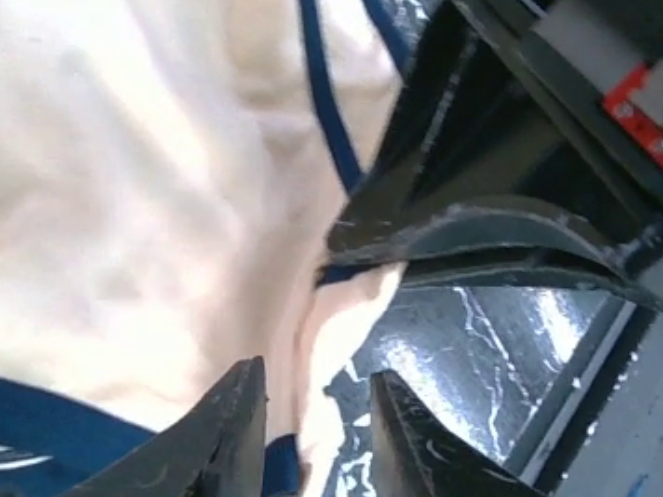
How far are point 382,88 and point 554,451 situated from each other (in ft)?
0.676

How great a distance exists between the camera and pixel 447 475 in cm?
8.7

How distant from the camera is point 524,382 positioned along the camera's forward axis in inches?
12.68

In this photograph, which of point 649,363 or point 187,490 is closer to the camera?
point 187,490

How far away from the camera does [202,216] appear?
8.10 inches

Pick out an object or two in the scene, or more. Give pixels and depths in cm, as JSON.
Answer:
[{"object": "underwear", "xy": [105, 207], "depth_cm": 18.2}]

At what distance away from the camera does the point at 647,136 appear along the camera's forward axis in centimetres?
10.5

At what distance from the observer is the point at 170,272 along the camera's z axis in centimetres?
19.9

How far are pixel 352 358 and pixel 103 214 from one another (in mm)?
110

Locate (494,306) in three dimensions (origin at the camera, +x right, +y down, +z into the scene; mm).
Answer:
(69, 25, 306)

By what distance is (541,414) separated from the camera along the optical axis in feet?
1.095

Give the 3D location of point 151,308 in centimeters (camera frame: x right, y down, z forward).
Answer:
(-4.8, 1.6, 19.5)

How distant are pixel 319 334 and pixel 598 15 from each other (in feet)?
0.341

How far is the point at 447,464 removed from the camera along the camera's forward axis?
0.297ft

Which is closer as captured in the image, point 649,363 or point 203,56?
point 203,56

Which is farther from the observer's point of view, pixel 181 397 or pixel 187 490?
pixel 181 397

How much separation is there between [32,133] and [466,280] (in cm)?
11.1

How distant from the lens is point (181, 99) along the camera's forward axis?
20.0 centimetres
